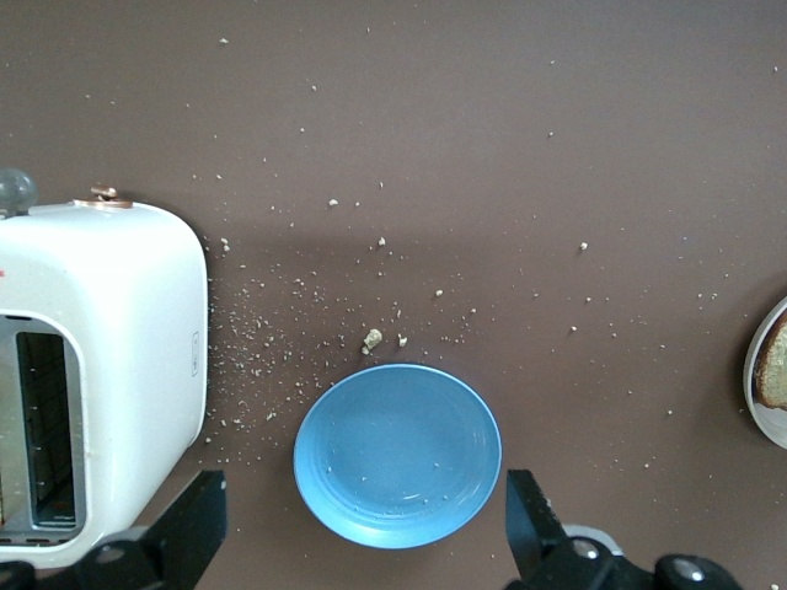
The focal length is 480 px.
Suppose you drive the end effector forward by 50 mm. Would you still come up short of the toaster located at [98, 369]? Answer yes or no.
yes

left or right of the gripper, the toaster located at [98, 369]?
left

